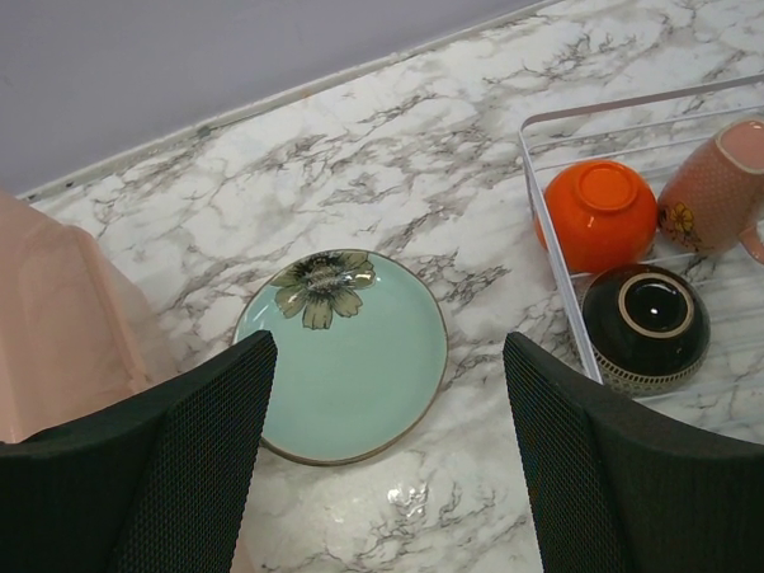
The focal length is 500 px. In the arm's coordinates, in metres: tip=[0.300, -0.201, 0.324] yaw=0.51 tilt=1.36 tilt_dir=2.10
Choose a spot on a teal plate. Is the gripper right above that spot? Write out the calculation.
Teal plate: pixel (343, 351)
Spot straight below the gripper: (440, 471)
Offset right in the picture: about -0.085 m
Offset up in the picture: about 0.104 m
Picture right, in the arm's axes = (cos(yaw), sin(yaw)) = (cos(0.51), sin(0.51)) = (0.873, 0.488)
Picture up, in the arm's axes = (-sin(yaw), cos(yaw)) = (-0.488, 0.873)
Move = offset right * picture right + offset up * picture up = -0.085 * (0.873, 0.488) + 0.104 * (-0.488, 0.873) = (-0.125, 0.049) m
New position = tip + move = (0.300, -0.201) + (-0.125, 0.049) = (0.175, -0.152) m
Length of the move = sqrt((-0.125)^2 + 0.049^2) = 0.134 m
Lined up (within 0.02 m)? 0.134 >= 0.02, so no
